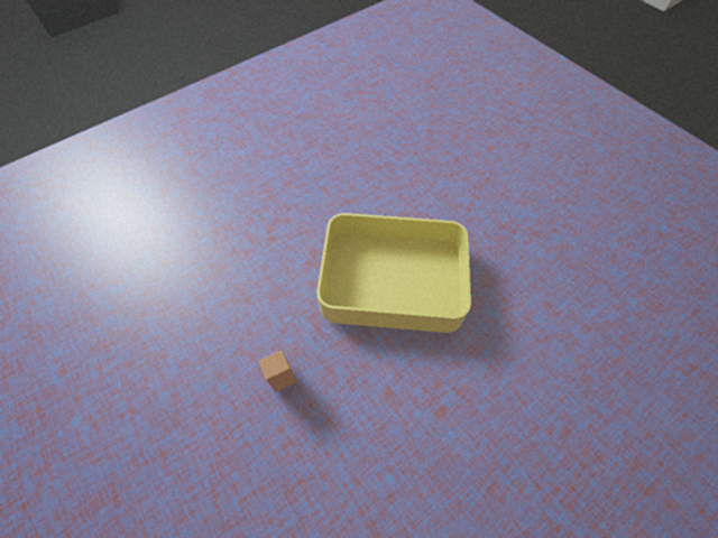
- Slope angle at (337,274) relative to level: 0°
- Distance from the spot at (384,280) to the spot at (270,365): 19.4 cm
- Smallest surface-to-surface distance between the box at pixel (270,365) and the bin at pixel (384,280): 7.3 cm
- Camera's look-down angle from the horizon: 61°
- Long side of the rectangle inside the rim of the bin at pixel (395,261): 18.1 cm
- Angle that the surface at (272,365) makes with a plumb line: 90°
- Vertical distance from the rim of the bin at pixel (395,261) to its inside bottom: 4.5 cm
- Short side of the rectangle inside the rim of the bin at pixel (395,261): 13.6 cm
